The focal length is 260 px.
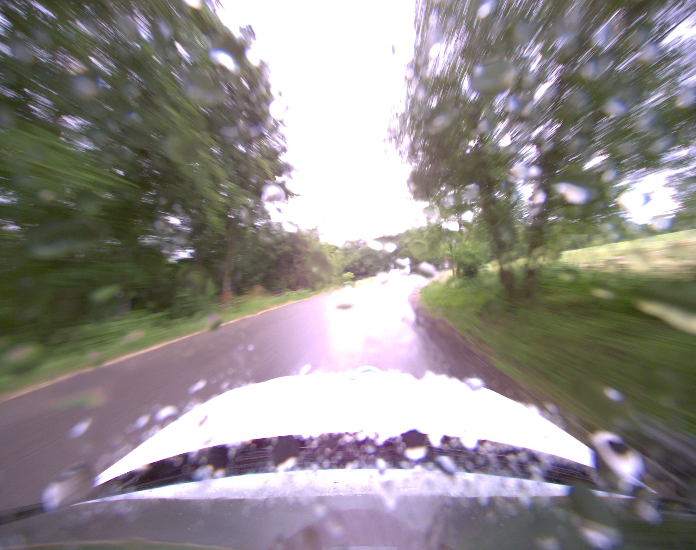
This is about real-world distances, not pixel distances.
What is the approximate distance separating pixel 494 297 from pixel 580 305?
7.07ft

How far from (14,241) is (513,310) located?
13505mm

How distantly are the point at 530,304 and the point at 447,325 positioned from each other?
2283 mm

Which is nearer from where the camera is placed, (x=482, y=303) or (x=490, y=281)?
(x=482, y=303)

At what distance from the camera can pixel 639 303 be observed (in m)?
5.47

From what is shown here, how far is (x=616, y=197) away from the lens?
12.2 metres

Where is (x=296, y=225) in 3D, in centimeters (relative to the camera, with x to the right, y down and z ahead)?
(-548, -455, 2511)

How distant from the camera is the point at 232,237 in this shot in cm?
1845

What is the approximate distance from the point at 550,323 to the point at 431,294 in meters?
9.20

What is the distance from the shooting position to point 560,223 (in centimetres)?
1298

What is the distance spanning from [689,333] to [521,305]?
318cm

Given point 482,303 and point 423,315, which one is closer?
point 482,303

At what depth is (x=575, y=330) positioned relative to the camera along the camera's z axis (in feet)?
16.8

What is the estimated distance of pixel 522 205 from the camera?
569 inches

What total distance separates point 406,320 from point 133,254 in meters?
14.5

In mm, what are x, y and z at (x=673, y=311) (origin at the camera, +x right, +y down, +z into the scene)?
(6021, 697, 4890)

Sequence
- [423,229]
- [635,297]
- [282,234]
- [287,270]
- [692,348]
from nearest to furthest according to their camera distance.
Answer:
[692,348] → [635,297] → [423,229] → [282,234] → [287,270]

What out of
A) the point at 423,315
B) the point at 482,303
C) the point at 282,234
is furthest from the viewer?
the point at 282,234

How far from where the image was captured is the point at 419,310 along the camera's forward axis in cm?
1084

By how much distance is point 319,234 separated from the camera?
33646mm

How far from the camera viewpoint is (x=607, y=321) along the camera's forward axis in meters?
4.66

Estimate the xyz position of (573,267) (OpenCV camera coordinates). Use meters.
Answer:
(9.69, -0.26, 11.43)

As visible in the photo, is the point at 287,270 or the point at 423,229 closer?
the point at 423,229
